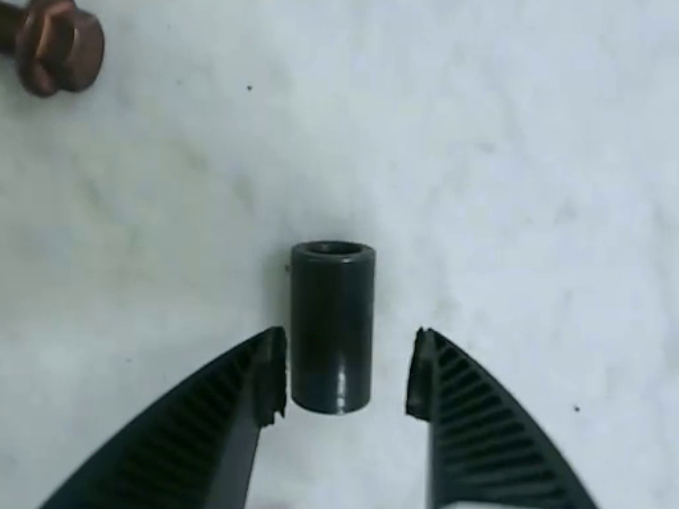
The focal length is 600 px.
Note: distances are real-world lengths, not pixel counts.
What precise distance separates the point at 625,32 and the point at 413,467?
112 millimetres

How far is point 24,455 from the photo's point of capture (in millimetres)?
141

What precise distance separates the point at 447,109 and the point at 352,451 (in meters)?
0.085

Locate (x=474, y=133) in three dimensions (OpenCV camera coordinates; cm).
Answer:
(3.0, -2.7, 13.6)

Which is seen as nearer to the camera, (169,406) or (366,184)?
(169,406)

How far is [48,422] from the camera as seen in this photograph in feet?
0.458

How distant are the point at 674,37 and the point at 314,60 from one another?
8.0 centimetres

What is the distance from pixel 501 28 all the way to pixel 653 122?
0.135 ft

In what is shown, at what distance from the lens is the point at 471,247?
141 mm

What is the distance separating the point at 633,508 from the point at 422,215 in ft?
0.318

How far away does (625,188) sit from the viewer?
0.463ft

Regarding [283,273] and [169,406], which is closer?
[169,406]

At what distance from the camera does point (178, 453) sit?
91mm

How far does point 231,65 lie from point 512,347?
0.303 feet

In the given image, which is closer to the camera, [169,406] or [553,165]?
[169,406]

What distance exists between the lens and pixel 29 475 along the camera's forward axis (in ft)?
0.465

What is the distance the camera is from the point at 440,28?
13.1 centimetres

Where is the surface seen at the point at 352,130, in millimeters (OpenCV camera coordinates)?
(3, -28, 133)

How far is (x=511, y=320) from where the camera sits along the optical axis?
0.145m

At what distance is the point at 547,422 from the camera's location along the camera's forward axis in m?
0.151

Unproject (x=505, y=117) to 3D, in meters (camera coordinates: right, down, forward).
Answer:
(0.037, -0.031, 0.136)
